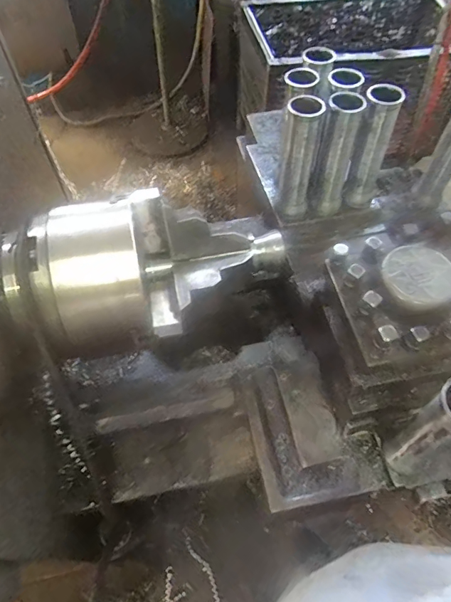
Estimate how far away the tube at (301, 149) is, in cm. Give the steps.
Endpoints: (308, 94), (285, 217)
True size ≈ 19.4 cm
Size in pixels = √((308 - 285)² + (217 - 94)²) = 125 px
Focal length ≈ 430 px
Depth = focal length × true size / size in pixels = 430 × 19.4 / 125 = 66.7 cm
